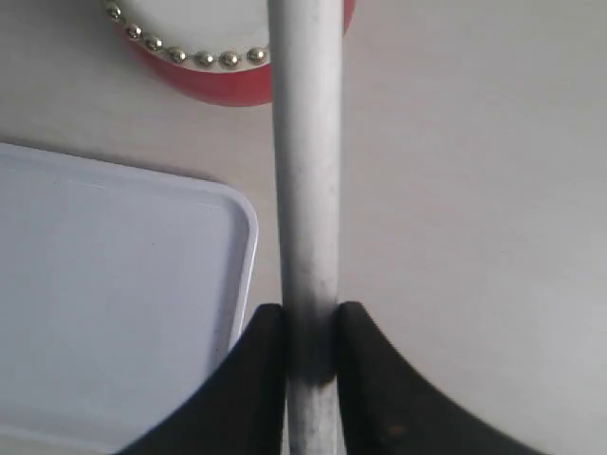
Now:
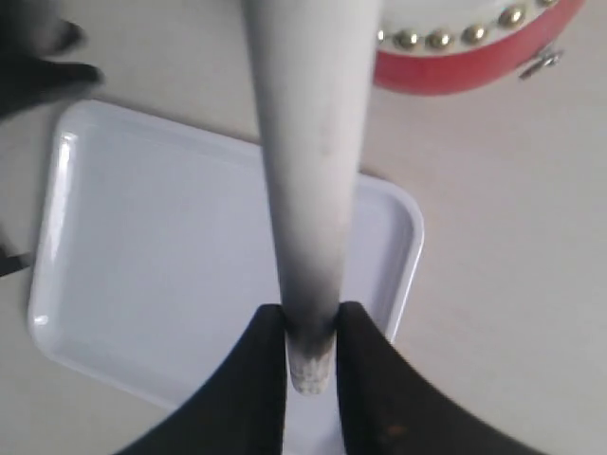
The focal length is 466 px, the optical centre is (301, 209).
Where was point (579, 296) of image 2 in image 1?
[385, 263]
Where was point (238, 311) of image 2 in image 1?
[90, 325]
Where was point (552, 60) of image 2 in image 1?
hidden
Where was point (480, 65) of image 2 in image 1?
[270, 80]
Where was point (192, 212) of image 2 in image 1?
[30, 232]
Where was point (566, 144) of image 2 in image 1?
[360, 142]
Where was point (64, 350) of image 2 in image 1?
out of view
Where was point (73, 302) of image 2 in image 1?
out of view
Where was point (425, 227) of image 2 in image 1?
[259, 222]
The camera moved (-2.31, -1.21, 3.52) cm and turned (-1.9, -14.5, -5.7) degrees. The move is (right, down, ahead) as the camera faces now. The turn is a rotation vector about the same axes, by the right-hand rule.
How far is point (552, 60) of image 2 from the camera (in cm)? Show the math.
Same point in image 1: hidden, so can't triangulate
Depth: about 21.6 cm
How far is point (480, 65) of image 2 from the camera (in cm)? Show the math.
Same point in image 1: (270, 80)
Lens distortion: small
Without the rotation = (270, 80) rotated by (1.9, 14.5, 5.7) degrees = (403, 64)
Shift in x = 403 - 480 = -77 px
Pixels from centre = 403 - 301 = 102 px
Depth = (focal length * move right - pixels from centre * move ahead) / shift = (466 * (-2.31) - 102 * 3.52) / (-77) = (-1076.46 - 359.04) / (-77) = -1435.5 / (-77) = 18.6 cm
